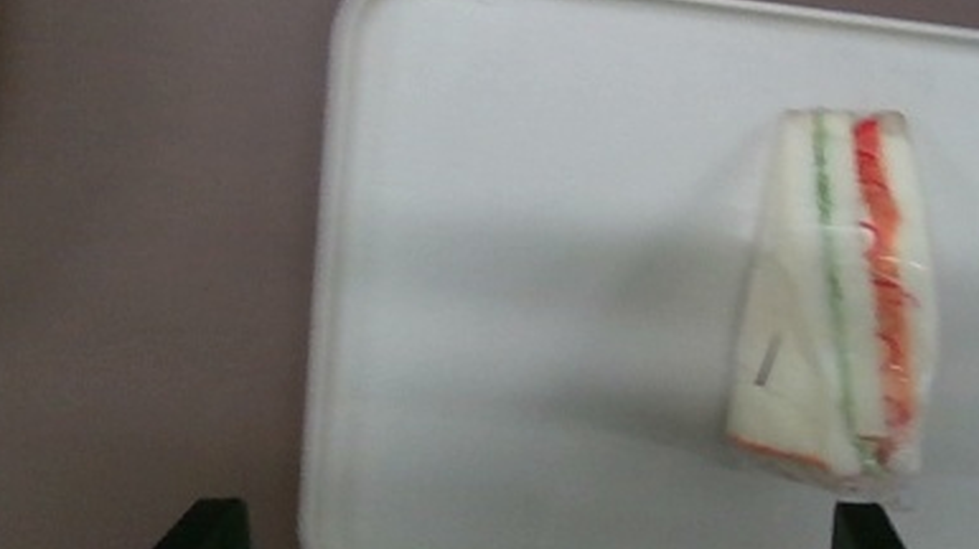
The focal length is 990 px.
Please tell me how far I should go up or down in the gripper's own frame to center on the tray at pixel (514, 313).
The up/down offset of the tray at pixel (514, 313) from the tool axis, in the gripper's frame, is 1.3 inches down.
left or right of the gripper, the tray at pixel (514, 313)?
The tray is positioned to the gripper's left.
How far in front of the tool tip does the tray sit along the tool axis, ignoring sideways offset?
In the gripper's forward direction, the gap from the tips to the tray measures 9.3 inches.
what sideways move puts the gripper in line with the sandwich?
The left-right offset of the sandwich with respect to the end effector is 3.9 inches right.
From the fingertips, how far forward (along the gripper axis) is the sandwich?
Along the tool axis, the sandwich sits beyond the tool tip by 8.8 inches.
